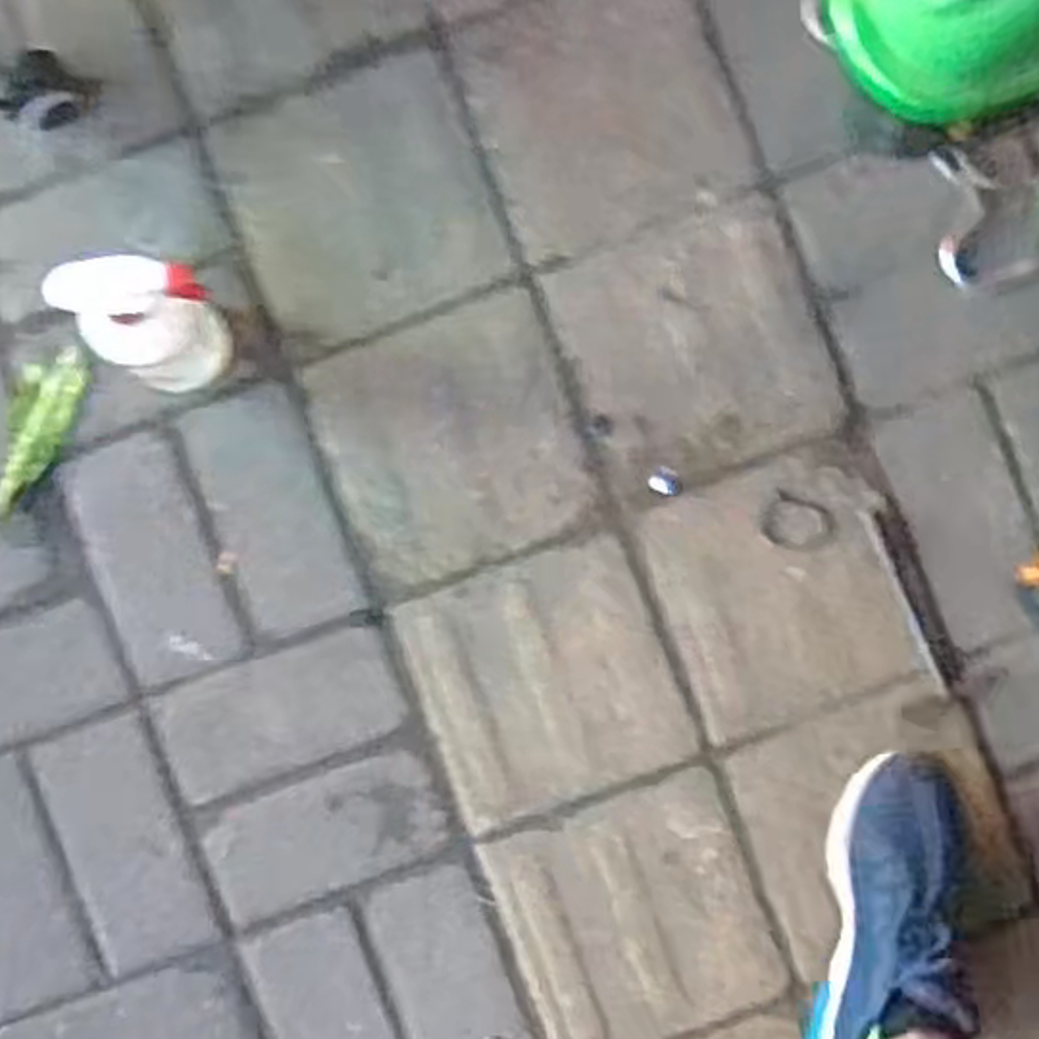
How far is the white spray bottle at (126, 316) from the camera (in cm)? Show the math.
Endpoints: (49, 306), (218, 306)
Physical size ≈ 11.6 cm
Size in the image = 218 - 49 = 169 px
Focal length ≈ 1210 px
Depth = focal length * physical size / size in the image = 1210 * 11.6 / 169 = 83.1 cm
